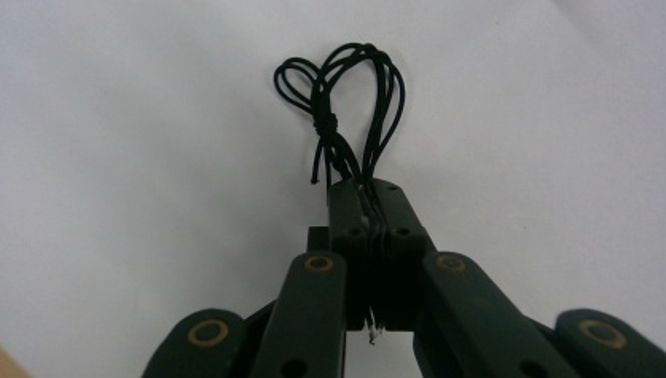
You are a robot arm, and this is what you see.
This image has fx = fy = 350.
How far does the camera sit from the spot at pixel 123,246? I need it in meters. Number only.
0.127
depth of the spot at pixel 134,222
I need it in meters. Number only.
0.125
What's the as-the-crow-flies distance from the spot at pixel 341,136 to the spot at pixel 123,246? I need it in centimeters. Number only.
9.0
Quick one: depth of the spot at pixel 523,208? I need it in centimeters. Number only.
11.7
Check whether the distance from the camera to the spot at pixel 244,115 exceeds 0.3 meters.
No.
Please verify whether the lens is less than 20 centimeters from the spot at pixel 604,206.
Yes.
